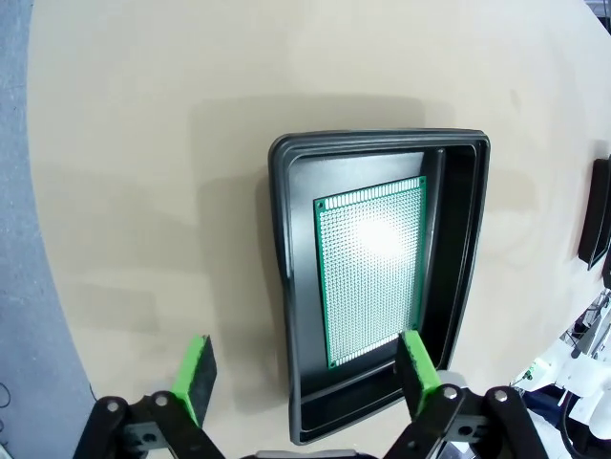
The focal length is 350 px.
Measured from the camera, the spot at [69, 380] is 93.4cm away.
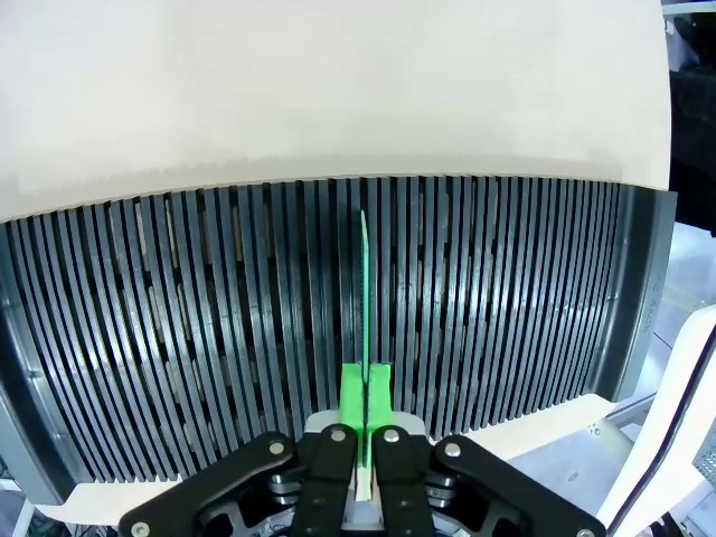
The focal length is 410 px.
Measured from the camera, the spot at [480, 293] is 23.5cm away.
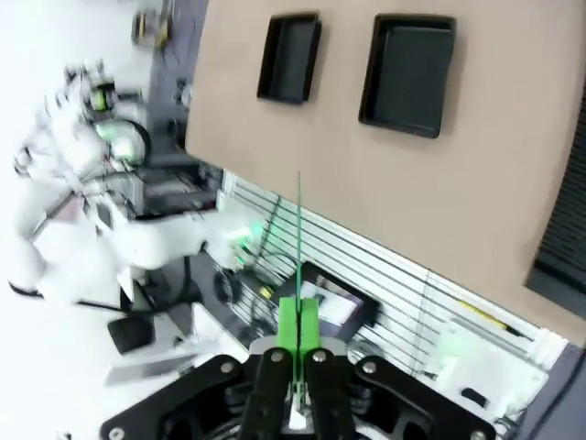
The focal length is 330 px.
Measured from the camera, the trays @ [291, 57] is 61.6cm away.
